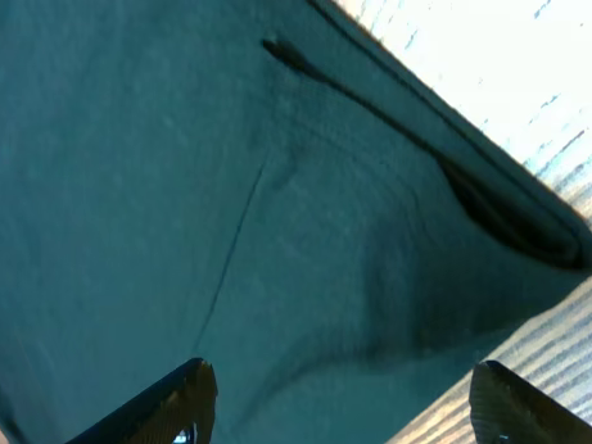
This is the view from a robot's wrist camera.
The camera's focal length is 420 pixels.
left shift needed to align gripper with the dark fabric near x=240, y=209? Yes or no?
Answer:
Yes
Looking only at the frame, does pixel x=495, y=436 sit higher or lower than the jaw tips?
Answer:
Lower
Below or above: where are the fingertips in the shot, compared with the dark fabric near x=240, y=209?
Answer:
Below
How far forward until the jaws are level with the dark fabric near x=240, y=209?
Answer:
10.0 cm
